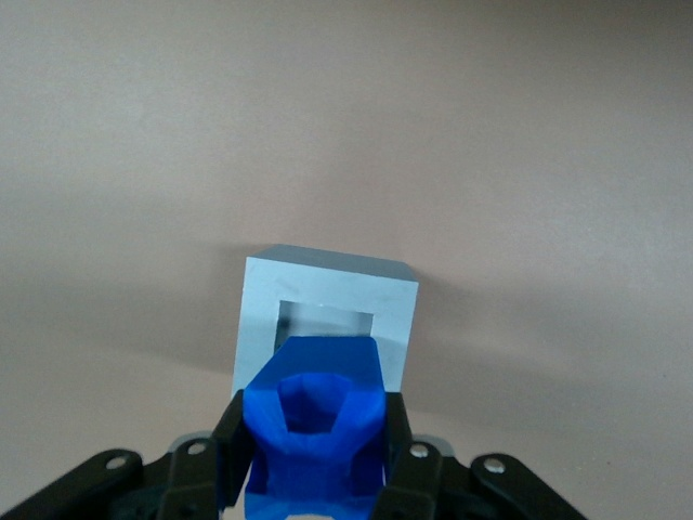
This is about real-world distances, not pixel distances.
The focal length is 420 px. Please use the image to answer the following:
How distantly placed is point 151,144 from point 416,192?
0.184m

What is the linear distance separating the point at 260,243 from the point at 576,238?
219mm

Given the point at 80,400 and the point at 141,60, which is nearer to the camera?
the point at 141,60

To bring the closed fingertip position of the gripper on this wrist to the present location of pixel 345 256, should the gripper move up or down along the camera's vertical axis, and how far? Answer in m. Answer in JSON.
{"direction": "up", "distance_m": 0.056}

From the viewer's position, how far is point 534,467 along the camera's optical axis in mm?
309

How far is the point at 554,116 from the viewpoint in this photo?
27.6 cm

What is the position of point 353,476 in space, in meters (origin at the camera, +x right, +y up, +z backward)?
(0.001, -0.065, -0.125)

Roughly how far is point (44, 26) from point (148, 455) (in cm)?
30.9

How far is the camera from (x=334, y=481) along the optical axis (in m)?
0.121

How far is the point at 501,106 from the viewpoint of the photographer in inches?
10.87

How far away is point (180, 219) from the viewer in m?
0.289

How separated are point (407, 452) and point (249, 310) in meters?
0.132

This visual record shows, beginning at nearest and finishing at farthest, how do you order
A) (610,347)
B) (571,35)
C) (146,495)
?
(146,495) < (571,35) < (610,347)

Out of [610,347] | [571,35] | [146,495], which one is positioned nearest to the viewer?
[146,495]

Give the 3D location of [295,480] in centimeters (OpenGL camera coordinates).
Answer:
(-1.6, -6.4, -12.0)

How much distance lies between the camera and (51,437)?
0.312 meters

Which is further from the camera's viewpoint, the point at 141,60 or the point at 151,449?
the point at 151,449

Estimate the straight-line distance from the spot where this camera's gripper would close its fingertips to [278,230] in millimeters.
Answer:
158

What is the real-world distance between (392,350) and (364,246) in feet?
0.301

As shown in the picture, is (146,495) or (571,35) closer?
(146,495)

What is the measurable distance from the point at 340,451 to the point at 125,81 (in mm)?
278

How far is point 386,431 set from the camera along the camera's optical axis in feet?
0.413

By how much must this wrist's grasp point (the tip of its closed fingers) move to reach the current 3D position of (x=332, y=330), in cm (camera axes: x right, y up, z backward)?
(0.0, 1.5, -7.3)

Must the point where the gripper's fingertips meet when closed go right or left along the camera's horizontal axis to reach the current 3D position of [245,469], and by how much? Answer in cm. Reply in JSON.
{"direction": "left", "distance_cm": 2.3}

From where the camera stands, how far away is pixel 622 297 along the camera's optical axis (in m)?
0.291

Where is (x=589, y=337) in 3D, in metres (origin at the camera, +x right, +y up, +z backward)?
(0.170, -0.055, -0.295)

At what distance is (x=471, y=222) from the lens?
0.286 m
